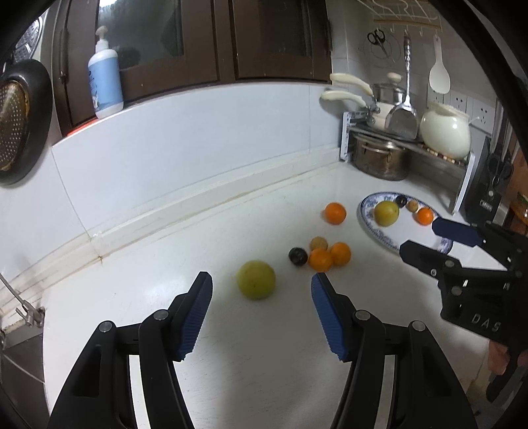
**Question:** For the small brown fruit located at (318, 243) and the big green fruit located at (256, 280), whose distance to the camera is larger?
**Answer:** small brown fruit

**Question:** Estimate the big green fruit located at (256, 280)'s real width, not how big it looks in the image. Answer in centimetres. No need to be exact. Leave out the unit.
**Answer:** 5

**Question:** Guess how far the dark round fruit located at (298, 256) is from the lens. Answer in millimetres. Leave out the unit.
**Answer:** 274

